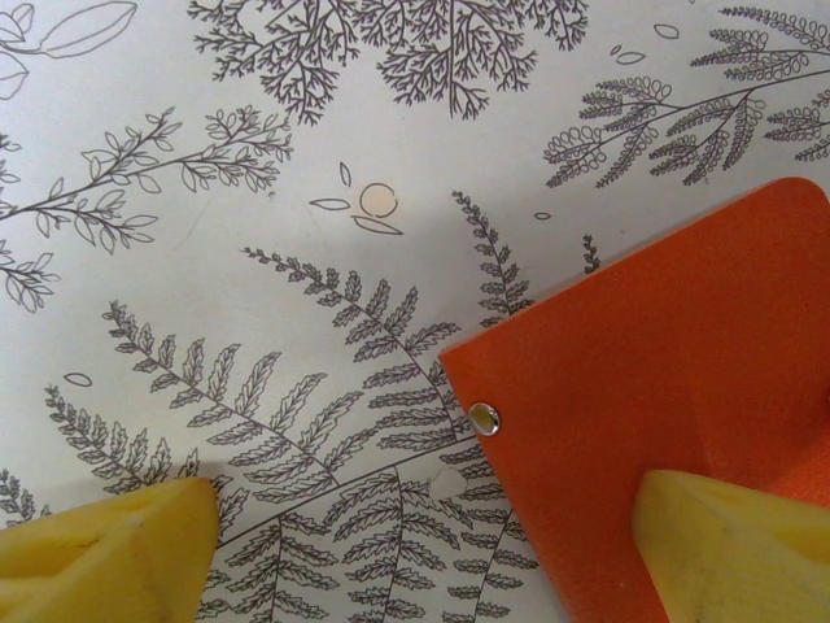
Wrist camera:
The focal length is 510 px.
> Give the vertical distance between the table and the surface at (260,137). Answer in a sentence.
Its height is 0.000 meters.
